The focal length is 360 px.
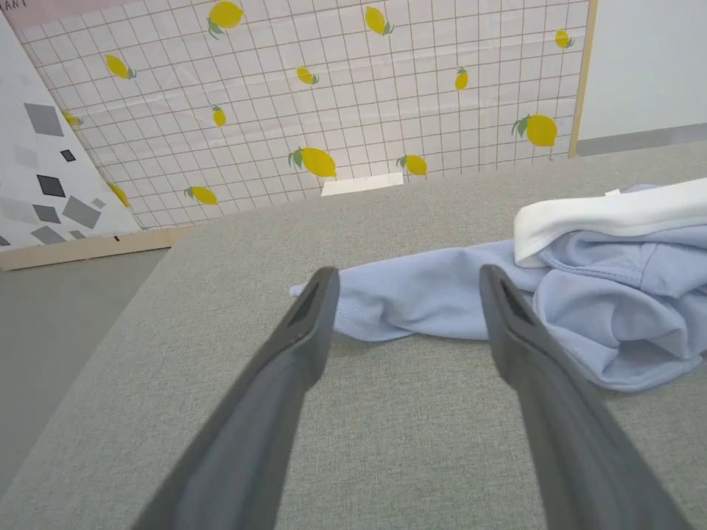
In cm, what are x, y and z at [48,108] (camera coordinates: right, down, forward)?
(-72.8, -37.4, 89.4)

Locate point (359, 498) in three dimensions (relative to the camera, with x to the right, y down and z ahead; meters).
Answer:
(0.003, 0.125, 0.196)

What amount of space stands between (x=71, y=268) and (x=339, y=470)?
1.335 m

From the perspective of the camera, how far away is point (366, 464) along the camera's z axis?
0.679 ft

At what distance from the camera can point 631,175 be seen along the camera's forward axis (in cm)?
35.8

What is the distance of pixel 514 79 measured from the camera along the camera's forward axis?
79.4cm

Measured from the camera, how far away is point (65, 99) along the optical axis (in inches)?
34.70

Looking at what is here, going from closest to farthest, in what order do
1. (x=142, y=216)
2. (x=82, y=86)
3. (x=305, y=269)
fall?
(x=305, y=269) → (x=82, y=86) → (x=142, y=216)

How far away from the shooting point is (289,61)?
2.633 ft

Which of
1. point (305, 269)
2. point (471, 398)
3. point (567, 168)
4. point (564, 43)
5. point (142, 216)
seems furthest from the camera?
point (142, 216)

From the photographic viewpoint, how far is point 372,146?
920 mm

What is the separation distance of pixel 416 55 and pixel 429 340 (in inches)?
29.40

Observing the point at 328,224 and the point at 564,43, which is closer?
the point at 328,224

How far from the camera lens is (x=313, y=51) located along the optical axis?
0.787 m

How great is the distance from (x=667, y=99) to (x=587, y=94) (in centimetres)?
27.0

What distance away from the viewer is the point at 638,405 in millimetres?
188

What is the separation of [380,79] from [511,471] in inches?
32.75

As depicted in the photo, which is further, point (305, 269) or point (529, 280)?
point (305, 269)

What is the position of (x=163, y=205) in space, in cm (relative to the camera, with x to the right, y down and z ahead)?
(-53.4, -17.0, 106.8)

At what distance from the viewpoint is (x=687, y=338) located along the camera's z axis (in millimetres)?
186

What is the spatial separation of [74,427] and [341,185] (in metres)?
0.782

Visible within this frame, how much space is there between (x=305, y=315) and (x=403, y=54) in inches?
33.52
